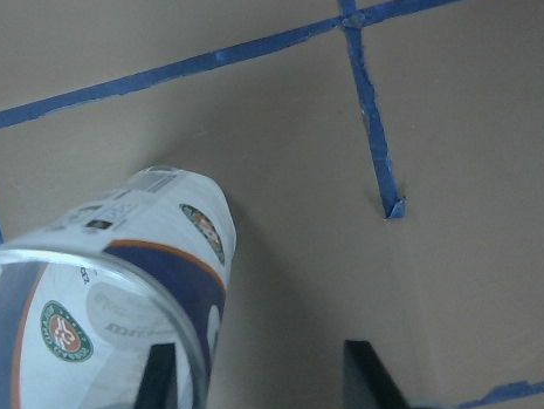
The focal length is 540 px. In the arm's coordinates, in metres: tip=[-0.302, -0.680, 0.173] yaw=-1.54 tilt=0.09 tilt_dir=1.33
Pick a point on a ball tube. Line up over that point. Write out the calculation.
Ball tube: at (133, 247)
Spot straight below the gripper: (262, 251)
Offset right in the image ≈ -0.042 m
Offset up in the image ≈ 0.033 m
Image right, in the arm's axes = (cos(yaw), sin(yaw)) = (cos(-1.54), sin(-1.54)) = (0.031, -1.000)
Image up, in the arm's axes = (-sin(yaw), cos(yaw)) = (1.000, 0.031)
Move = offset right × image right + offset up × image up = -0.042 × (0.031, -1.000) + 0.033 × (1.000, 0.031) = (0.032, 0.043) m
Goal = tip + move = (-0.302, -0.680) + (0.032, 0.043) = (-0.270, -0.637) m
Length of the move = √(0.032² + 0.043²) = 0.054 m
Lined up before the move (within 0.02 m)? 0.054 ≥ 0.02, so no
